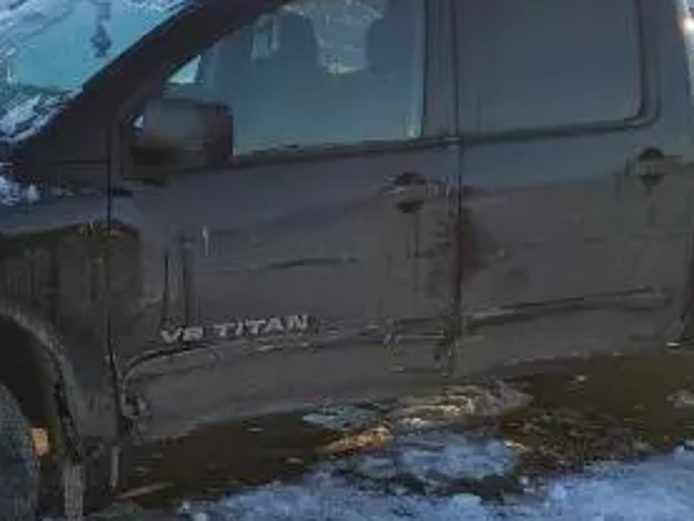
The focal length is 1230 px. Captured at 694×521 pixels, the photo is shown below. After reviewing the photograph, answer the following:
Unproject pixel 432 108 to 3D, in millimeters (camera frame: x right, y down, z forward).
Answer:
(286, -515, 4218)

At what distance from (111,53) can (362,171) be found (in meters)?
0.89

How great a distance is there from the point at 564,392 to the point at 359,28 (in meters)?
2.47

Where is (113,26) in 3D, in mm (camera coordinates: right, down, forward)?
(-780, -784, 4060)

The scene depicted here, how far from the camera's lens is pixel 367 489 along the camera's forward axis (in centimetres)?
455

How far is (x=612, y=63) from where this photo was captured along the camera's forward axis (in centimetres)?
467

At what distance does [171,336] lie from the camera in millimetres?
3773

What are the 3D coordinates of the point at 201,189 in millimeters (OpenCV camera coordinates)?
(-449, -220, 3762)

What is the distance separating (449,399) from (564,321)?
1.25 meters

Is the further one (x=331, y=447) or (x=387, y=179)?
(x=331, y=447)

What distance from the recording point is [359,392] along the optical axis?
13.8ft

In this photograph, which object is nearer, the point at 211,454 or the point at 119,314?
the point at 119,314

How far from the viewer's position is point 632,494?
4.61 m

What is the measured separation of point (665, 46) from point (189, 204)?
2.08 meters

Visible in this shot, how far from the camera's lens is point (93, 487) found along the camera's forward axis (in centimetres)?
444

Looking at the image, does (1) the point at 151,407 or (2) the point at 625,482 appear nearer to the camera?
(1) the point at 151,407

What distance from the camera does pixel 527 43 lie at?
4.48m

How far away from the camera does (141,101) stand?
3707 mm

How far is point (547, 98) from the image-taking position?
448cm

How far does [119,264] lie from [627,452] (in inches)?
97.5

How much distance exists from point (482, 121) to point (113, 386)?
158 cm
